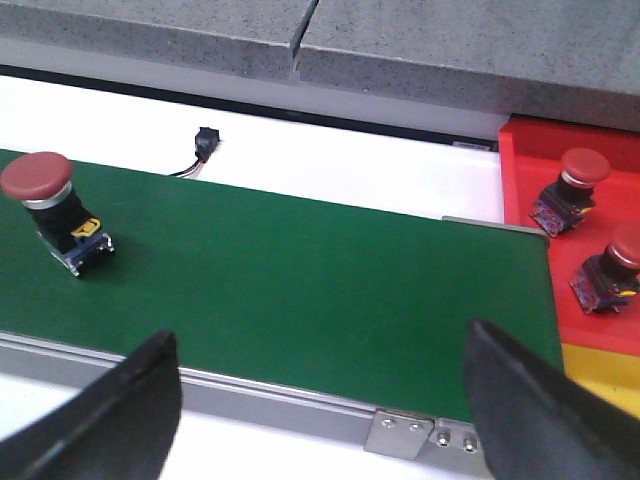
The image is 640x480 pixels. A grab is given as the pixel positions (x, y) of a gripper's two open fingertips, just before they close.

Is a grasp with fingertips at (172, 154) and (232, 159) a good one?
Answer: No

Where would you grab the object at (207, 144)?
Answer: [[187, 142], [226, 148]]

